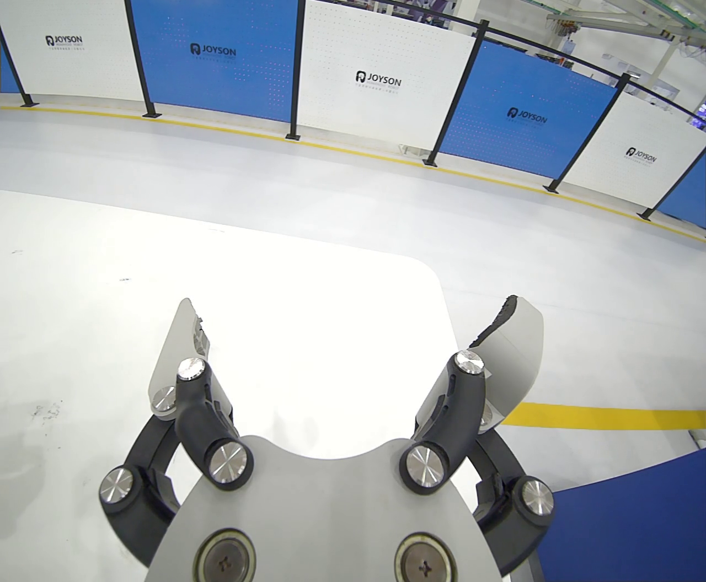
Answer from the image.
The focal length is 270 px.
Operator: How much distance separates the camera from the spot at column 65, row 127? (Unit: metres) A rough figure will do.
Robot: 2.10
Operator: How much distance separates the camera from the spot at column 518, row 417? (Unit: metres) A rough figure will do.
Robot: 1.04
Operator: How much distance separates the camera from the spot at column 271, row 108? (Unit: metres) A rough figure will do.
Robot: 2.34
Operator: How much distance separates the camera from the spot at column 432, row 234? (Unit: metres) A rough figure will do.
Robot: 1.73
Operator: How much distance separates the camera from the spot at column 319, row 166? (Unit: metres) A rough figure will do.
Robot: 2.17
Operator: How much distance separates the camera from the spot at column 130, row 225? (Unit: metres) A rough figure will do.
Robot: 0.41
